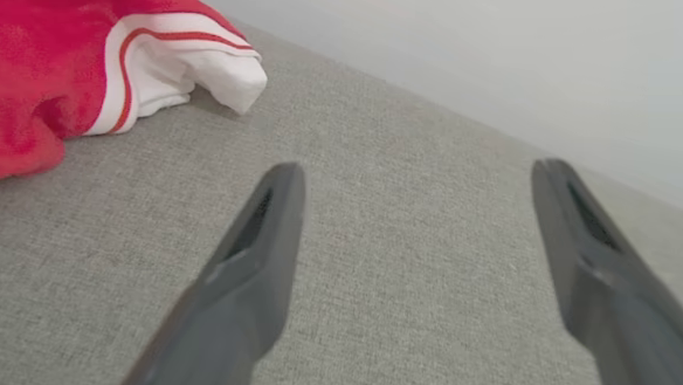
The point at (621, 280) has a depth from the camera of 72 mm.
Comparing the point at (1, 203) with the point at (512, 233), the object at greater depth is the point at (512, 233).
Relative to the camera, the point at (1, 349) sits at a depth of 214 mm.
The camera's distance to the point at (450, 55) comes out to 577 mm.
